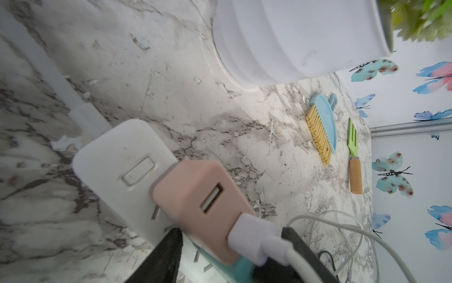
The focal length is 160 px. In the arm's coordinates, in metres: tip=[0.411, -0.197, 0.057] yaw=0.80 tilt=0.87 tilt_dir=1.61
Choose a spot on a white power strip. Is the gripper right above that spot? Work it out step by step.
White power strip: at (120, 164)
Spot straight below the gripper: (228, 233)
Offset right in the image ≈ -0.055 m
Offset up in the image ≈ 0.039 m
Image right, in the arm's axes = (cos(yaw), sin(yaw)) = (cos(0.80), sin(0.80)) = (0.697, 0.717)
Image up, in the arm's axes = (-sin(yaw), cos(yaw)) = (-0.717, 0.697)
Move = offset right * image right + offset up * image up = -0.055 * (0.697, 0.717) + 0.039 * (-0.717, 0.697) = (-0.066, -0.012) m
New position = tip + move = (0.411, -0.197) + (-0.066, -0.012) = (0.345, -0.209) m
Length of the move = sqrt((-0.066)^2 + (-0.012)^2) = 0.067 m
Lined up (within 0.02 m)? 0.067 >= 0.02, so no
